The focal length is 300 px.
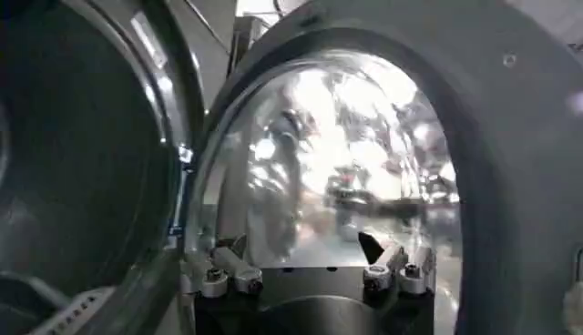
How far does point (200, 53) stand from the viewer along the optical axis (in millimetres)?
557

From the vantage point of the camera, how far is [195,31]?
0.528 m

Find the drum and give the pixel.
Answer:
(82, 155)

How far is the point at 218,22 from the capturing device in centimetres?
59.3

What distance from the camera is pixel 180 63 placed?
1.489 feet
